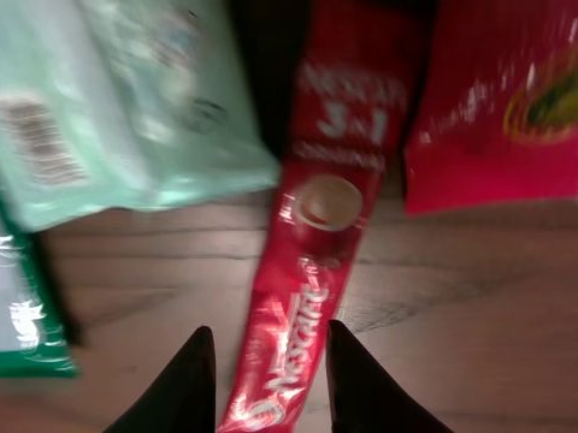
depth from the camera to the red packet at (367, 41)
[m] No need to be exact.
Around 0.09 meters.
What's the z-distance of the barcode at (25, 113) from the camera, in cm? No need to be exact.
Around 10 centimeters.
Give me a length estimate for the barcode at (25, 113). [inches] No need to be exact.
Around 1 inch.
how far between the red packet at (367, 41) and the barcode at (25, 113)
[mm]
Around 87 millimeters.
